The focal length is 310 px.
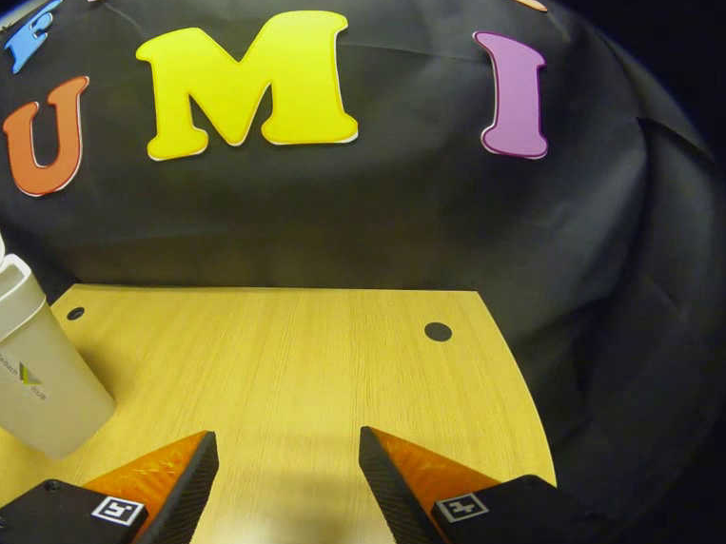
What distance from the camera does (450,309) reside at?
65.9 cm

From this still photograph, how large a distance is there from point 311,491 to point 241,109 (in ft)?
2.122

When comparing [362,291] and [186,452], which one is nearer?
[186,452]

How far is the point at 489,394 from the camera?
0.454 metres

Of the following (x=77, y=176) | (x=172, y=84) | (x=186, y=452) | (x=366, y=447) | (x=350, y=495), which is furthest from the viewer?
(x=77, y=176)

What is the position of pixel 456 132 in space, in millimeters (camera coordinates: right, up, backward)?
(176, 273, -467)

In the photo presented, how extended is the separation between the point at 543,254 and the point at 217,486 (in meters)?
0.786

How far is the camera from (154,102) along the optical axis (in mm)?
370

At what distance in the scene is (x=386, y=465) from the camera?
0.102 meters

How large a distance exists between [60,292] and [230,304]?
0.580m

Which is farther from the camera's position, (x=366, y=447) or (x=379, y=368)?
(x=379, y=368)

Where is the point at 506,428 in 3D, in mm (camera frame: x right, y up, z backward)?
(249, -265, -391)

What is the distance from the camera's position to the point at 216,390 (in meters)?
0.408

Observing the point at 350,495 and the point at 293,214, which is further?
the point at 293,214

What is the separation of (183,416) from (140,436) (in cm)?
8.1

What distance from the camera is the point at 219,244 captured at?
56.2 centimetres

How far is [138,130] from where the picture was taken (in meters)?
0.393

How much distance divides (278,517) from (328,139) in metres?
0.624

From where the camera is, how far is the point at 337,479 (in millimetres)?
306

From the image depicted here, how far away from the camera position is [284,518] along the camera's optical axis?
0.242 meters

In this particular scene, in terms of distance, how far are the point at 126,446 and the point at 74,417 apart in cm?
9.4

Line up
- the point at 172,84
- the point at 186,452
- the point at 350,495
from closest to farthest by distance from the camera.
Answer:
the point at 186,452 < the point at 350,495 < the point at 172,84

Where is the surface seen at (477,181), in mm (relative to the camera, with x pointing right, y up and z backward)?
(222, 193, -526)
